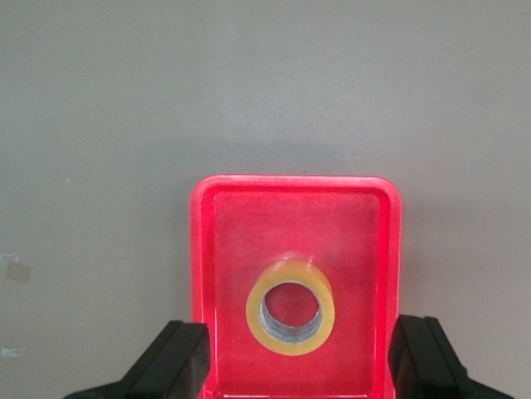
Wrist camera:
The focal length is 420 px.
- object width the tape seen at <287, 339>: 10.7 cm
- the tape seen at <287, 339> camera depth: 52.8 cm
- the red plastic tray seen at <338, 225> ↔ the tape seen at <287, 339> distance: 15.9 cm
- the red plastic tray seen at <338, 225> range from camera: 55.4 cm
